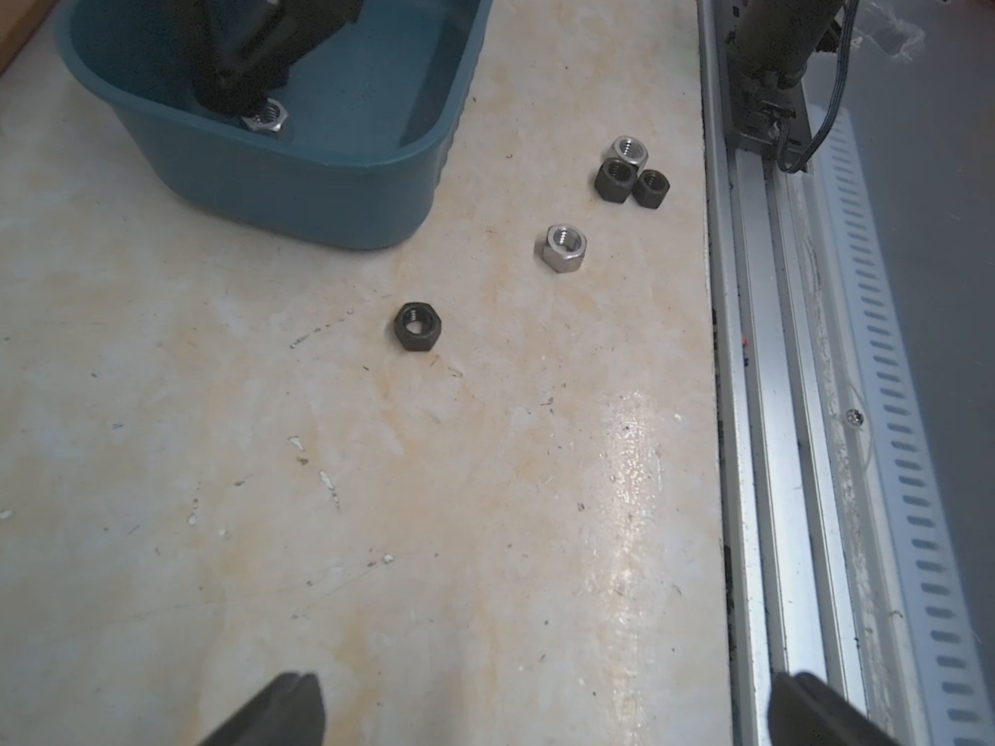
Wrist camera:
With respect to the gripper tips, the lateral displacement of the black nut @ (415, 322) is 2.3 in left.
Measured along the approach axis, the fingertips are short of the black nut @ (415, 322) by 6.9 in.
The remaining forward travel before the fingers are even with the silver nut @ (627, 147) is 11.9 in.
Relative to the gripper's fingertips, the silver-grey nut @ (565, 244) is positioned 0.8 in right, 1.6 in up and 9.1 in forward.
The side-to-side move that centers the gripper on the silver nut @ (627, 147) is 2.6 in right.
